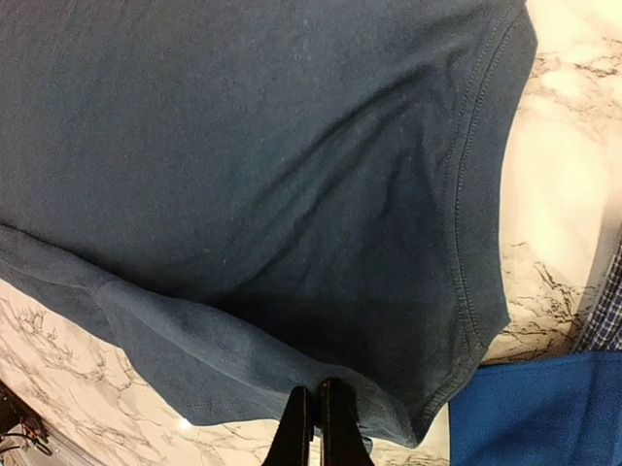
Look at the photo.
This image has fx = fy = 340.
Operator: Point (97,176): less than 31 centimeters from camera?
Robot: yes
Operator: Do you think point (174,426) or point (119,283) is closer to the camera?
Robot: point (119,283)
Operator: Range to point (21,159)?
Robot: 23.9 centimeters
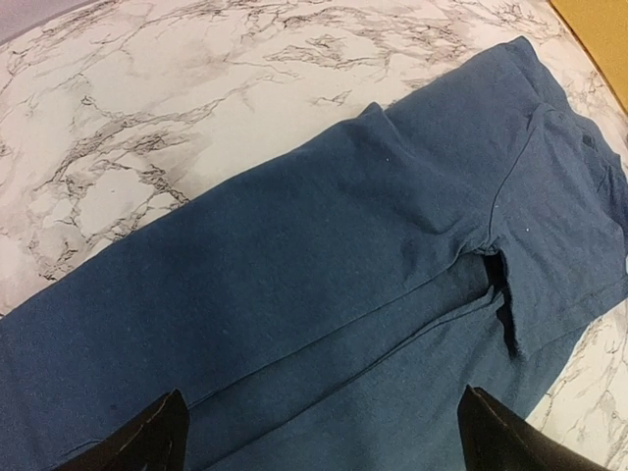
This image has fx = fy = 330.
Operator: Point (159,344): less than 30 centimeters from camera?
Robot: yes
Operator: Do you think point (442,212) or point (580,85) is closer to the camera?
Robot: point (442,212)
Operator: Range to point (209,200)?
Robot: 19.3 centimeters
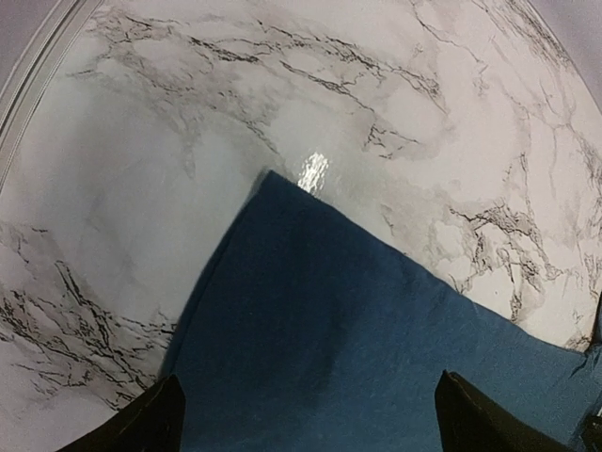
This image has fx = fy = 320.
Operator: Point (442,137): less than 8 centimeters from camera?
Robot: no
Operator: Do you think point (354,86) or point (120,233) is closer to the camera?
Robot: point (120,233)
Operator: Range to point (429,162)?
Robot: 15.2 centimeters
